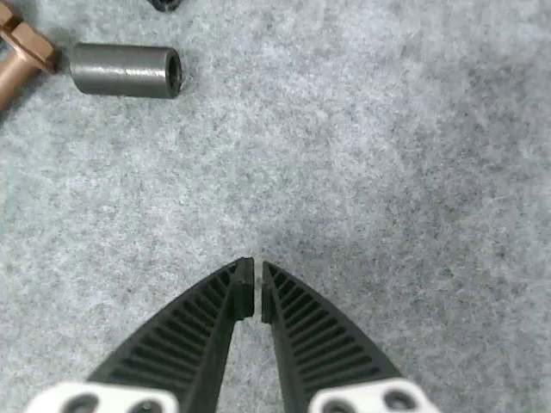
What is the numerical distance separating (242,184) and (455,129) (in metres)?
0.081

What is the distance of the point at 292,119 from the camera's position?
0.145 metres

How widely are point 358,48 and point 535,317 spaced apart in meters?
0.115

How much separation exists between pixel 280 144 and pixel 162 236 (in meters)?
0.055

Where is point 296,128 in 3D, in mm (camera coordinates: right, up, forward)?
(5, 29, 145)

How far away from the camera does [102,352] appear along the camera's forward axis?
5.42 inches

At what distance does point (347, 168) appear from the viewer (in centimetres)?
14.3

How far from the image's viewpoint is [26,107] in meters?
0.148

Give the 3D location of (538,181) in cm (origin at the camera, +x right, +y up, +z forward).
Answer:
(9.2, 0.9, 14.0)

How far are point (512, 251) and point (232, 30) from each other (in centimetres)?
13.1

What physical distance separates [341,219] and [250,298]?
0.147ft

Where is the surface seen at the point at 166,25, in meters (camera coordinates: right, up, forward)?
(-0.045, 0.070, 0.151)

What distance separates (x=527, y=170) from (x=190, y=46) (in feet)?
0.437

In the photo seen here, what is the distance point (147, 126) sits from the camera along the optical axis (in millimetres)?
146

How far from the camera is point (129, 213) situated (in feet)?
0.468

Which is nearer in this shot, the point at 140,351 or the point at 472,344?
the point at 140,351

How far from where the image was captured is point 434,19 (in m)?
0.148

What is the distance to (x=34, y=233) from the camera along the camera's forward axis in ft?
0.468

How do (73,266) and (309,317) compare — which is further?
(73,266)

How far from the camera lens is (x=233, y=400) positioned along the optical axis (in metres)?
0.134

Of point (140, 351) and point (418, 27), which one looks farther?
point (418, 27)
